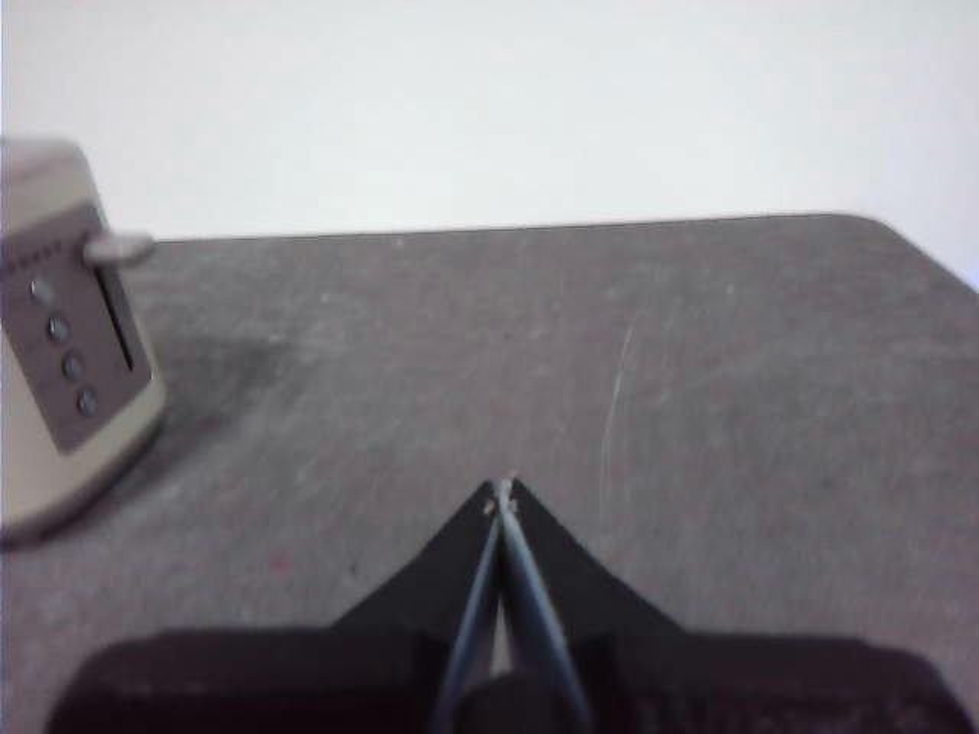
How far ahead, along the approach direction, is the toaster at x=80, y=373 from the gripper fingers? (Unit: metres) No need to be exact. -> about 0.22 m
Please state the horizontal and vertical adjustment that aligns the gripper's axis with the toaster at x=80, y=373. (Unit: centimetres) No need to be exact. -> 21 cm to the left, 6 cm down
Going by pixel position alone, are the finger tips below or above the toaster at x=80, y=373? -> below
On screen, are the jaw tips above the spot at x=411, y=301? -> no
